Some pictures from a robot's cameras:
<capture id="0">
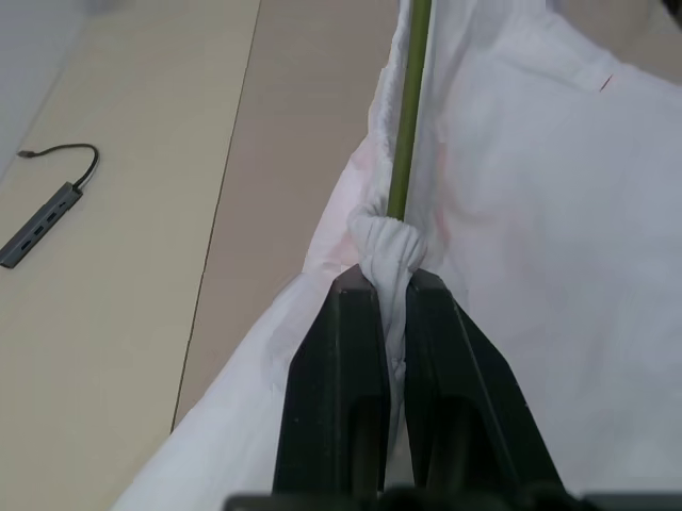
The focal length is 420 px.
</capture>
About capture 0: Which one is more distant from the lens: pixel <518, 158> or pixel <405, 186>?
Pixel <518, 158>
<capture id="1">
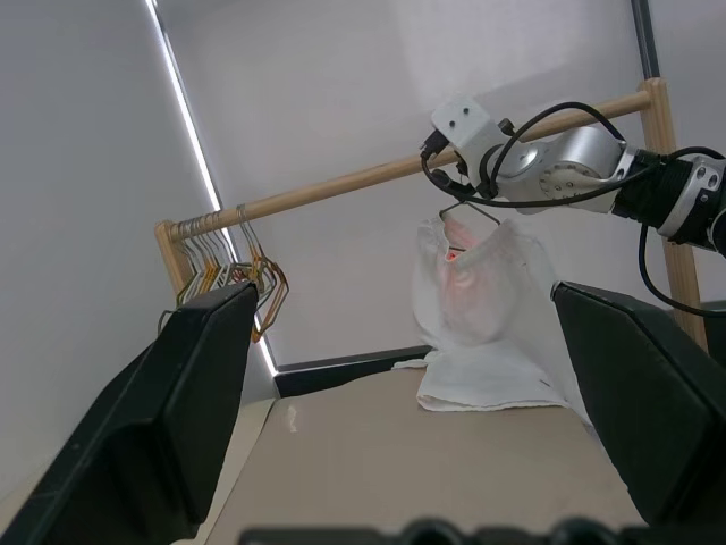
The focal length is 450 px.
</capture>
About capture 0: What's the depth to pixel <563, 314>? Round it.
8 in
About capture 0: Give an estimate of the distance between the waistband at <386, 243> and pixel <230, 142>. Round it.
14 in
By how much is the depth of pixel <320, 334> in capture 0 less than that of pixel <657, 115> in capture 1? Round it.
21 in
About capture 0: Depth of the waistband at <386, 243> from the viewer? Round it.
3 in
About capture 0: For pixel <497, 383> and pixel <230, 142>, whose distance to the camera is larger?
Pixel <230, 142>
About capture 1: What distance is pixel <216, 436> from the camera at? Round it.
3 in
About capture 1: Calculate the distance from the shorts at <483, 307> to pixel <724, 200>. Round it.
16 in
